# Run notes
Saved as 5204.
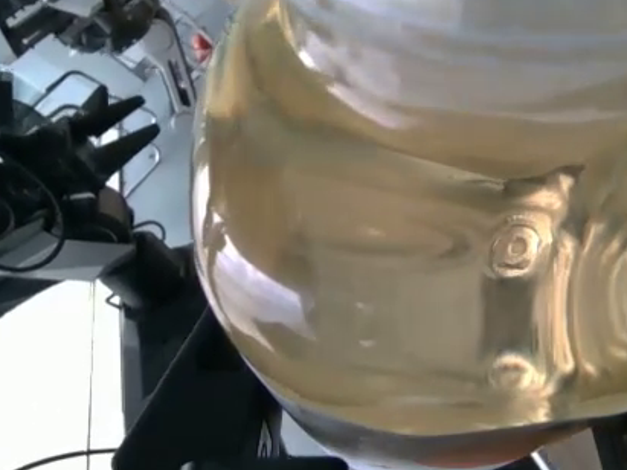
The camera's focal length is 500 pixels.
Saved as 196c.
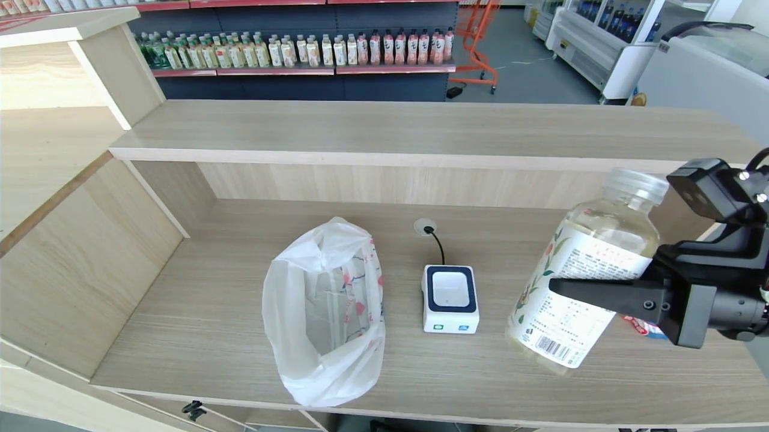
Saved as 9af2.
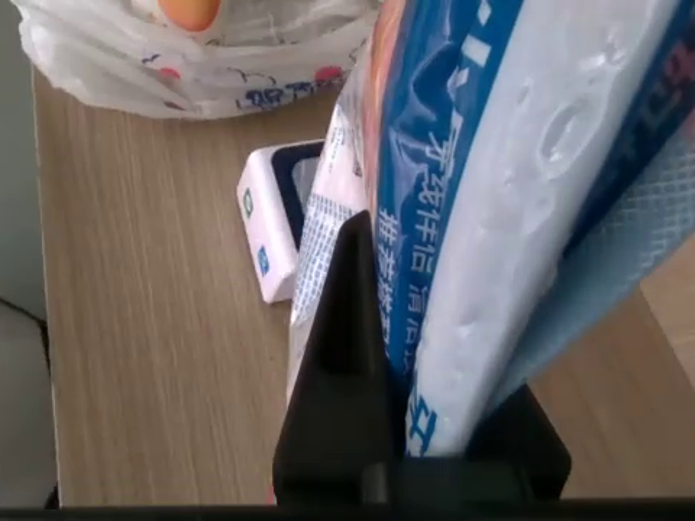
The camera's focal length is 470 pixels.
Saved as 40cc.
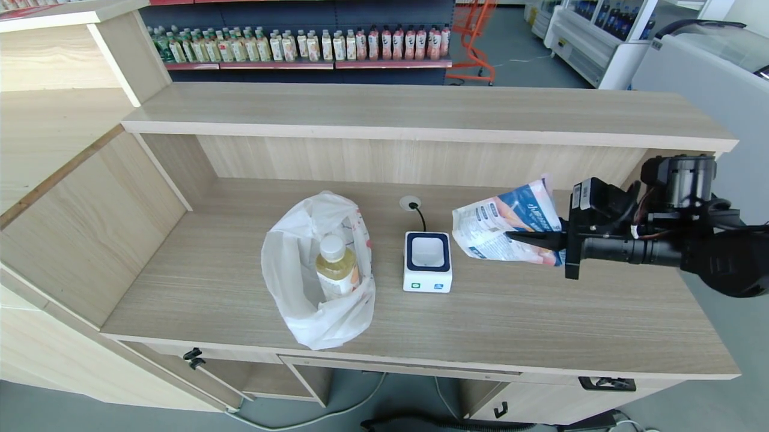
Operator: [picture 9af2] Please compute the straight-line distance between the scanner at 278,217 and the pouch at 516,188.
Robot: The Euclidean distance from the scanner at 278,217 to the pouch at 516,188 measures 256 millimetres.
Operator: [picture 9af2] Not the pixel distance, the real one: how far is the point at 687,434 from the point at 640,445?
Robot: The real-world distance between the point at 687,434 and the point at 640,445 is approximately 57 millimetres.
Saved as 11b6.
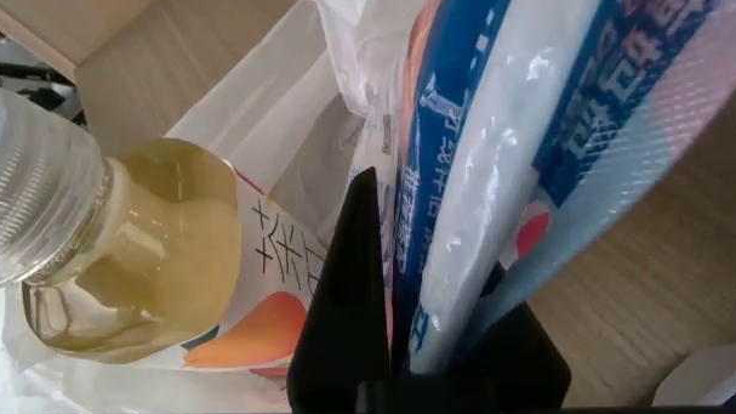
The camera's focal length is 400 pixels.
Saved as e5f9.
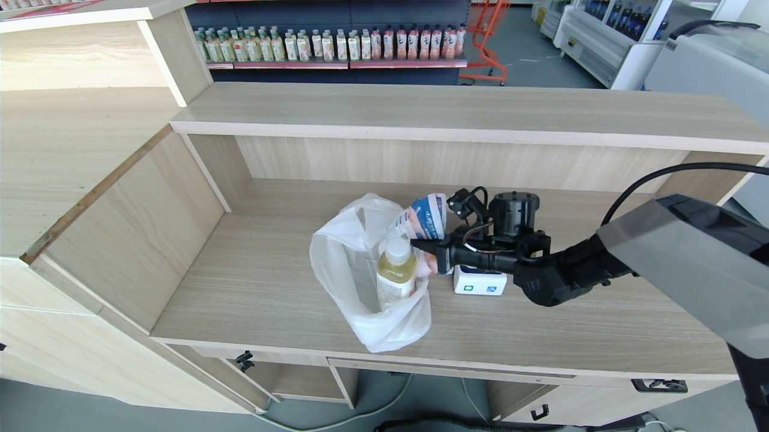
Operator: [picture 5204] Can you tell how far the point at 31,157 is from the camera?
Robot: The camera sees the point at 31,157 at a depth of 521 millimetres.
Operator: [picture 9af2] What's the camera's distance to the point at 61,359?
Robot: The point at 61,359 has a depth from the camera of 272 millimetres.
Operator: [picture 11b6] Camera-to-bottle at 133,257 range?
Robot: The picture puts the bottle at 133,257 at a depth of 95 millimetres.
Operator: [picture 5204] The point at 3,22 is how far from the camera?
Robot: In camera coordinates, the point at 3,22 has a depth of 1369 millimetres.
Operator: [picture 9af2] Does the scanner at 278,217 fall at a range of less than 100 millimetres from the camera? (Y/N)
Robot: N.
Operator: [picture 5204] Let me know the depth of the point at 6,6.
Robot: The point at 6,6 is at a depth of 1376 millimetres.
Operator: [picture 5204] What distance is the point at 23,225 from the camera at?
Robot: The camera's distance to the point at 23,225 comes out to 530 millimetres.
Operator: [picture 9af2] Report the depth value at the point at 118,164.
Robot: The distance from the camera to the point at 118,164 is 336 millimetres.
